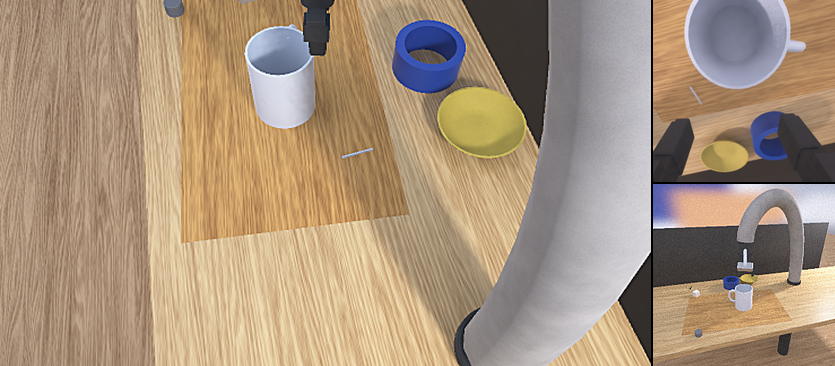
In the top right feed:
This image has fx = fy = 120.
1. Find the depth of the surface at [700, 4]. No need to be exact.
Estimated at 9 cm.
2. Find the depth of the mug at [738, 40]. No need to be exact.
Estimated at 20 cm.
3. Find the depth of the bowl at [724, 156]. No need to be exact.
Estimated at 33 cm.
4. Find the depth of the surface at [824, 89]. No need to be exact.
Estimated at 26 cm.
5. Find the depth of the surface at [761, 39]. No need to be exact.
Estimated at 19 cm.
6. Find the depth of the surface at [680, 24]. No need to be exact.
Estimated at 18 cm.
